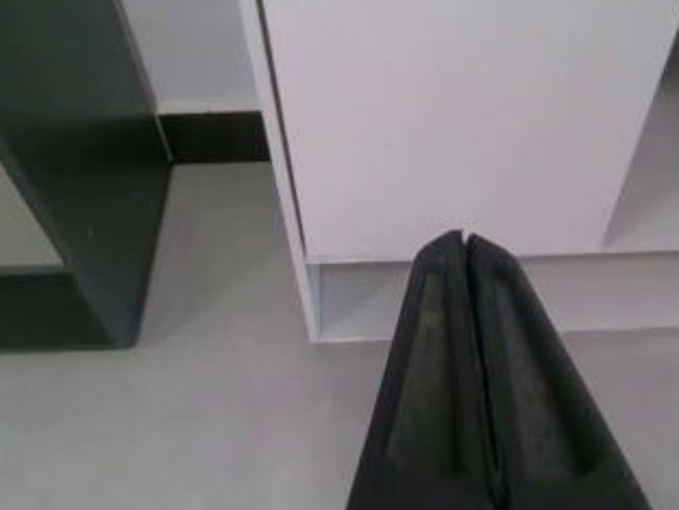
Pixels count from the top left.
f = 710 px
Prompt: In this photo, does the floor @ (x=40, y=476) lie less than 0.3 meters from the point the shot was taken from? Write 1 for yes and 0 for no.
Response: 0

Prompt: What's the range from the camera to the spot at (x=323, y=18)? I need it in m. Use a full sentence.
Response: From where the picture was taken, the spot at (x=323, y=18) is about 0.432 meters away.

Prompt: What's the distance from my viewpoint to the spot at (x=667, y=332)? I need it in m. Use a full sentence.
Response: Looking through the camera, the spot at (x=667, y=332) is about 0.700 meters away.

